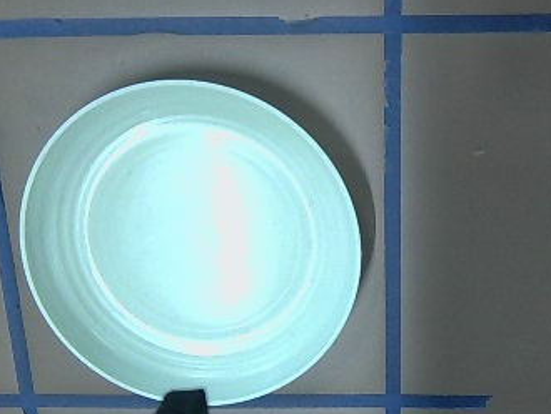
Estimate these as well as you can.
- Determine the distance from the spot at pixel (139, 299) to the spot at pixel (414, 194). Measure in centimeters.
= 17.8
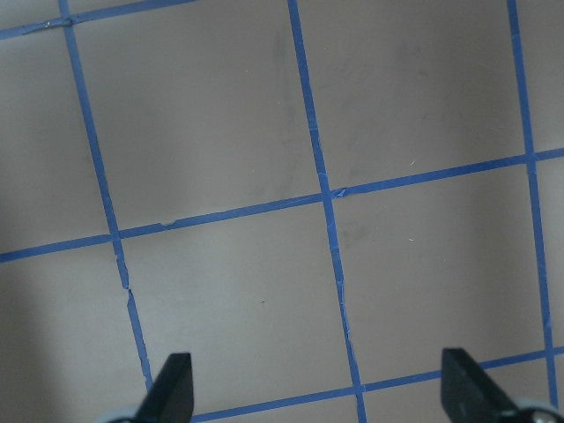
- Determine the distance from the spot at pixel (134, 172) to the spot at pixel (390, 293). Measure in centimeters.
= 31.6
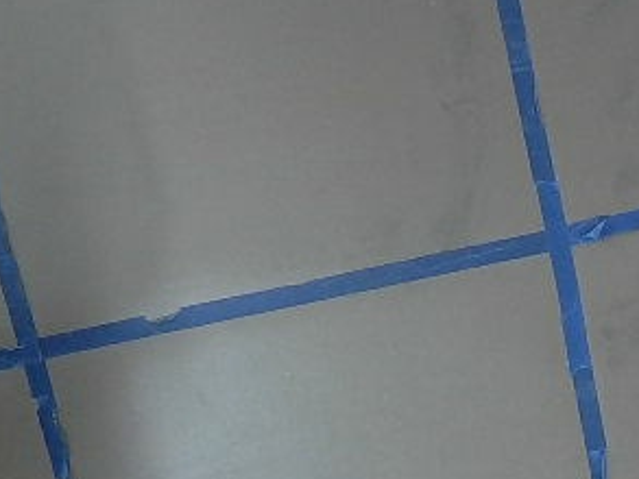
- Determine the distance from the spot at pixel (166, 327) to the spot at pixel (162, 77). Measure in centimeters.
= 10.8
